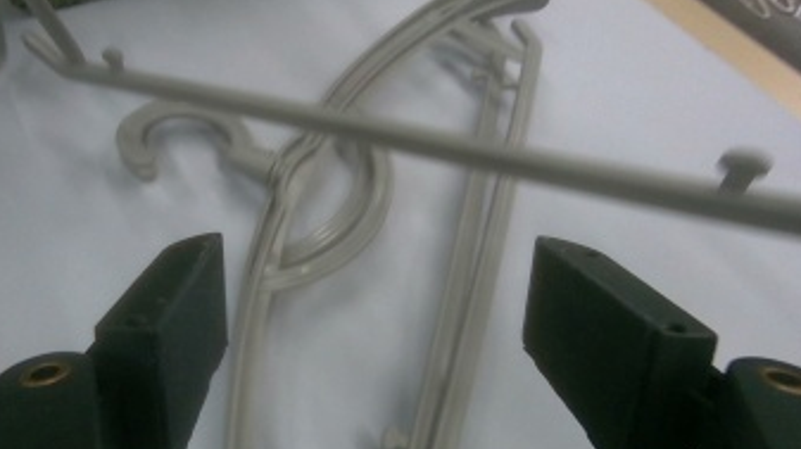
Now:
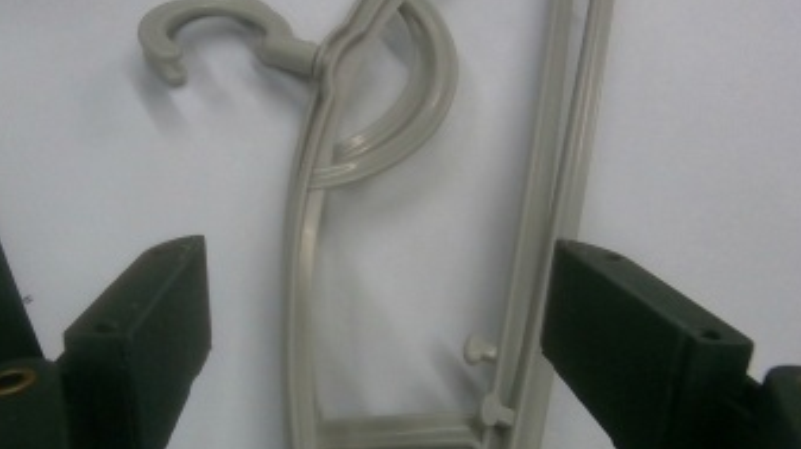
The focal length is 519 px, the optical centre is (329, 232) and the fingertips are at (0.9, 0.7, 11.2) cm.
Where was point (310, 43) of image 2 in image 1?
[269, 151]
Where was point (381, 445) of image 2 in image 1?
out of view
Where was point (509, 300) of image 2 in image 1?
[422, 395]
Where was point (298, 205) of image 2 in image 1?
[247, 303]
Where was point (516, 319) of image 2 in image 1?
[427, 409]
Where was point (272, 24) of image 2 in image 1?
[236, 132]
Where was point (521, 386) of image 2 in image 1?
out of view
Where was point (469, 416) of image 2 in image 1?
out of view
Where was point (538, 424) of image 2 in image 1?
out of view
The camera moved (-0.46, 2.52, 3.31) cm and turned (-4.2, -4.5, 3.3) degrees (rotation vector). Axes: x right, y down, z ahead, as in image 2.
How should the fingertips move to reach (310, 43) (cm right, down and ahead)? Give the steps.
In image 1: (269, 151)
Lens distortion: small
Without the rotation = (269, 151) rotated by (4.2, 4.5, -3.3) degrees = (304, 115)
Parallax in y = 115 - 43 = 72 px
Pixels from centre = 115 - 232 = -117 px
Depth = (focal length · move down - pixels from centre · move ahead) / parallax = (519 · 2.52 - (-117) · 3.31) / 72 = (1307.88 - (-387.27)) / 72 = 1695.15 / 72 = 23.5 cm
Right of the camera = (x - centre x) · depth / focal length = (310 - 329) · 23.5 / 519 = -0.9 cm
Down from the camera = (y - centre y) · depth / focal length = (43 - 232) · 23.5 / 519 = -8.6 cm
Offset = (right, down, depth) - fingertips = (-0.9, -8.6, 23.5) - (0.9, 0.7, 11.2) = (-1.8, -9.3, 12.3) cm
If I closed now, would that point be between the fingertips? no
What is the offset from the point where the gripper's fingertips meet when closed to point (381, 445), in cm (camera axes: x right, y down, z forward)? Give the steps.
In image 1: out of view, so can't triangulate
Depth by eye ≈ 16.0 cm
Right of the camera = (x - centre x) · depth / focal length = (381 - 329) · 16.0 / 519 = 1.6 cm
Down from the camera = (y - centre y) · depth / focal length = (445 - 232) · 16.0 / 519 = 6.6 cm
Offset = (right, down, depth) - fingertips = (1.6, 6.6, 16.0) - (0.9, 0.7, 11.2) = (0.7, 5.9, 4.8) cm
If I closed now, would that point be between the fingertips? no
